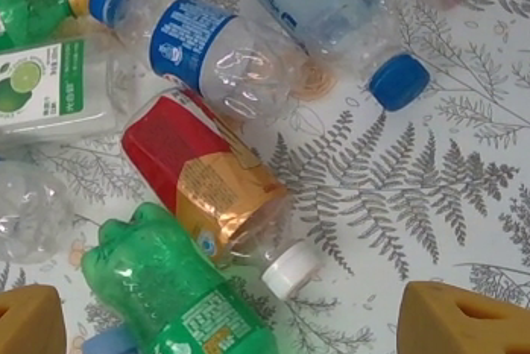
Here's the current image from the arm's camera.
A caption banner slides in from one edge of the photo. From which edge, bottom or top, must it come to cover the blue cap at (400,81) before the green bottle at (207,347)?
top
In the picture, is moving to the blue cap at (400,81) from the centre a move away from or towards the left edge?
away from
Of the two ends of the x-interval covering the blue cap at (400,81) and the green bottle at (207,347), which, right or left, is set by the blue cap at (400,81)?
right
